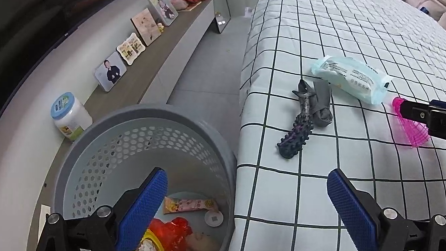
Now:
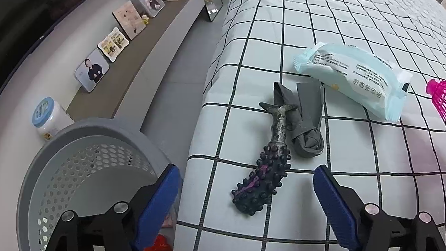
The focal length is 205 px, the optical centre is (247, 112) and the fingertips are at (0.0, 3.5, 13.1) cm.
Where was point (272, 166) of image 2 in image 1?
[303, 126]
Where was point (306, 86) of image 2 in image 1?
[319, 83]
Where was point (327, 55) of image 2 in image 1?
[333, 64]
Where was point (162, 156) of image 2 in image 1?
[215, 130]
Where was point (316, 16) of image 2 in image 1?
[324, 35]
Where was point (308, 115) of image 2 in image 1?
[321, 101]
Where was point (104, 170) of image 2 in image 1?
[136, 155]
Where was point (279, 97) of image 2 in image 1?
[302, 89]
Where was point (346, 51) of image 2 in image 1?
[346, 61]
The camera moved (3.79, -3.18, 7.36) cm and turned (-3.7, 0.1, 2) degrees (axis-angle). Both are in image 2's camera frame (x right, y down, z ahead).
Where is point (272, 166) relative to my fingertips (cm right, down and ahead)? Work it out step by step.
Match in image 1: (303, 126)
Lens distortion: small
With the camera's turn undone = (303, 126) rotated by (3.7, -0.1, -2) degrees = (303, 111)
Parallax in y = 111 − 166 = -55 px
Pixels from centre = 111 − 112 = -1 px
Depth = (focal length × move down − pixels from centre × move ahead) ÷ parallax = (205 × (-3.18) − (-1) × 7.36) ÷ (-55) = (-651.9 − (-7.36)) ÷ (-55) = -644.54 ÷ (-55) = 11.7 cm
Right of the camera = (x − centre x) × depth ÷ focal length = (272 − 247) × 11.7 ÷ 205 = 1.4 cm
Down from the camera = (y − centre y) × depth ÷ focal length = (166 − 112) × 11.7 ÷ 205 = 3.1 cm
Offset = (right, down, depth) − fingertips = (1.4, 3.1, 11.7) − (0.0, 3.5, 13.1) = (1.4, -0.4, -1.4) cm
If I closed now, would that point be between the fingertips? yes
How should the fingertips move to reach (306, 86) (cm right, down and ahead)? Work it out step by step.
Match in image 1: (319, 83)
Lens distortion: small
With the camera's turn undone = (319, 83) rotated by (3.7, -0.1, -2) degrees = (318, 67)
Parallax in y = 67 − 86 = -19 px
Pixels from centre = 67 − 112 = -45 px
Depth = (focal length × move down − pixels from centre × move ahead) ÷ parallax = (205 × (-3.18) − (-45) × 7.36) ÷ (-19) = (-651.9 − (-331.2)) ÷ (-19) = -320.7 ÷ (-19) = 16.9 cm
Right of the camera ≈ 5.1 cm
Down from the camera ≈ -2.3 cm
Offset = (right, down, depth) − fingertips = (5.1, -2.3, 16.9) − (0.0, 3.5, 13.1) = (5.1, -5.8, 3.8) cm
If I closed now, would that point be between the fingertips? no
